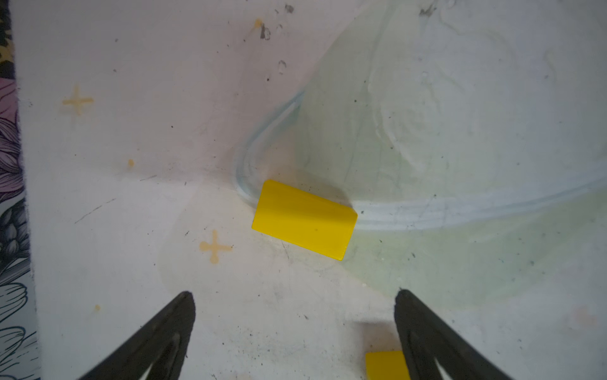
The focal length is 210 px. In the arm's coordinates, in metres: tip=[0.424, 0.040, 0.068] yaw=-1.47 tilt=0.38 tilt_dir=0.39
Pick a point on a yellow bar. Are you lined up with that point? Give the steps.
Yellow bar: at (303, 219)
Spot straight below the gripper: (303, 251)
Offset right in the image ≈ 0.002 m
Offset up in the image ≈ 0.025 m
Image right, in the arm's axes = (cos(yaw), sin(yaw)) = (cos(-1.47), sin(-1.47)) = (0.101, -0.995)
Image up, in the arm's axes = (-sin(yaw), cos(yaw)) = (0.995, 0.101)
Move = offset right × image right + offset up × image up = 0.002 × (0.101, -0.995) + 0.025 × (0.995, 0.101) = (0.025, 0.001) m
Target = tip + move = (0.424, 0.040) + (0.025, 0.001) = (0.449, 0.041) m
Length of the move = √(0.025² + 0.001²) = 0.025 m
Lined up (within 0.02 m)? 0.025 ≥ 0.02, so no
